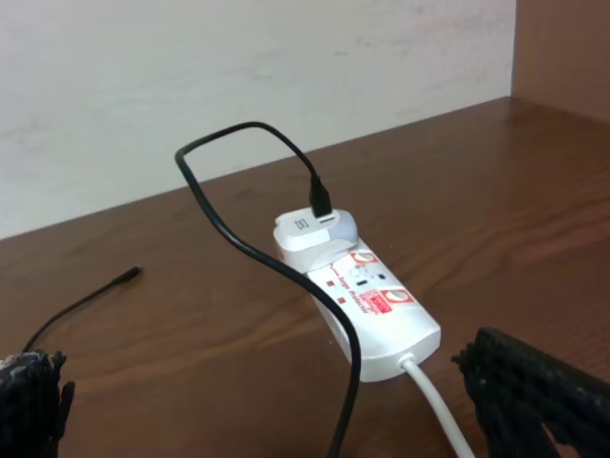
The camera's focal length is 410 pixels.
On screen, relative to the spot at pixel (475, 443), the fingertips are higher.
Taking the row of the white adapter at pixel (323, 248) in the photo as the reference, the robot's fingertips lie below it.
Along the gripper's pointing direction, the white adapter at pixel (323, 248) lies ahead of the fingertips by 23.4 cm.
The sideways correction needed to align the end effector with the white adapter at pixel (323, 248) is 6.1 cm to the right.
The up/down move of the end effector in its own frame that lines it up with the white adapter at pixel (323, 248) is 8.8 cm down.
